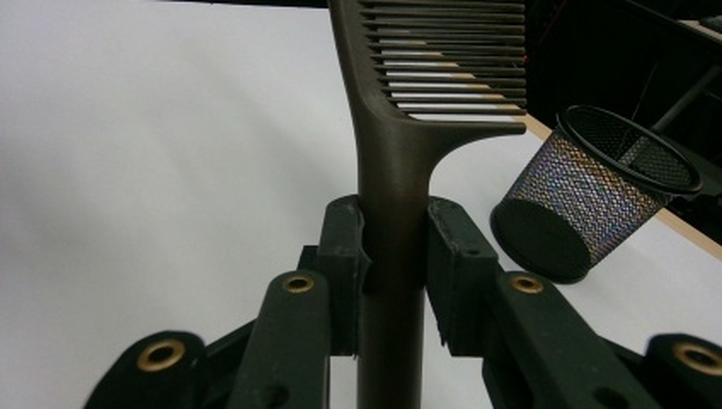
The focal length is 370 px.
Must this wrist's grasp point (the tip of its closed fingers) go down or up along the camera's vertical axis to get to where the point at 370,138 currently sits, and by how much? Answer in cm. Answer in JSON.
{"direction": "up", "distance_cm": 2.1}

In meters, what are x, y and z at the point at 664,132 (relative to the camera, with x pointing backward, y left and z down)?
(-1.339, -1.111, -0.261)

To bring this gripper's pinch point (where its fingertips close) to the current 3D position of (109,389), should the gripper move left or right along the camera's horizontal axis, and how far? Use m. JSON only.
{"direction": "left", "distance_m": 0.041}

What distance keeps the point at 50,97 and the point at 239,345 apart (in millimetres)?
298

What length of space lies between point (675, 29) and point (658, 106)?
26.17 inches

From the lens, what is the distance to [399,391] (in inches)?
3.48

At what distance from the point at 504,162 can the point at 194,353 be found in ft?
1.20

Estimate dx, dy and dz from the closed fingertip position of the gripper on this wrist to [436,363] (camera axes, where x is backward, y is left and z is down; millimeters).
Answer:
(-87, -32, 80)

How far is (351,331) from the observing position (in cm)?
6.9

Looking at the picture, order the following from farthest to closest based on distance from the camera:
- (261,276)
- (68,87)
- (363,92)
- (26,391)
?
(68,87) → (261,276) → (26,391) → (363,92)

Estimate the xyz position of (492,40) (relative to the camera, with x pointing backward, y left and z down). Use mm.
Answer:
(-82, -30, -36)

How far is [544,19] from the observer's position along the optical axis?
5.780 ft

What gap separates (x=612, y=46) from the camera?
4.922ft

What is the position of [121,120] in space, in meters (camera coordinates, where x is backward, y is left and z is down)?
(-0.265, 0.172, -0.060)

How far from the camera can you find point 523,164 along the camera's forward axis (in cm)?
38.3

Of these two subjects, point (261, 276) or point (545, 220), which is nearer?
point (261, 276)

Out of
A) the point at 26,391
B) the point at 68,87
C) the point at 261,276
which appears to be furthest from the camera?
the point at 68,87

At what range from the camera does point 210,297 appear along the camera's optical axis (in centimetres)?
19.0

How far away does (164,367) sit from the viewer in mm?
53

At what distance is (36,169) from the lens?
21.5 centimetres

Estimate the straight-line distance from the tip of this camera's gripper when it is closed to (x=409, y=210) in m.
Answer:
0.03

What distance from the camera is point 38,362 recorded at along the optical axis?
15.1 centimetres

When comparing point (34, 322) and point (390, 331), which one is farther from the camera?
point (34, 322)

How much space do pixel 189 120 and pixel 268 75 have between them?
108mm

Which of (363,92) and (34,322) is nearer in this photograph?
(363,92)

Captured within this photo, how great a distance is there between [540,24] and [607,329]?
1.93 meters

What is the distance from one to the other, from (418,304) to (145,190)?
0.20 m
